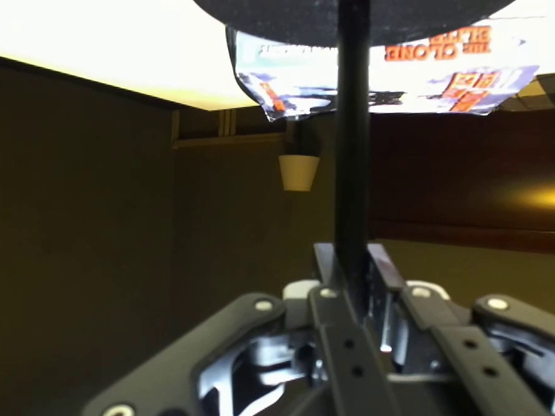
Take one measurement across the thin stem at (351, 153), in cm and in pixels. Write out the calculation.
Physical span ≈ 1.2 cm
Opposite edges: (335, 153), (369, 154)
Span in pixels = sqrt((369 - 335)^2 + (154 - 153)^2) = 34 px
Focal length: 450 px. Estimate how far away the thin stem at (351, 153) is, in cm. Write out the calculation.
Depth = focal length * physical span / span in pixels = 450 * 1.2 / 34 = 15.9 cm
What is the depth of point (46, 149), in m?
2.590
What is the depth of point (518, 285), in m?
1.823
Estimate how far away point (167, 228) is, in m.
3.295
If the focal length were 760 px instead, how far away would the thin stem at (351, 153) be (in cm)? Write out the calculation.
Depth = focal length * physical span / span in pixels = 760 * 1.2 / 34 = 26.8 cm
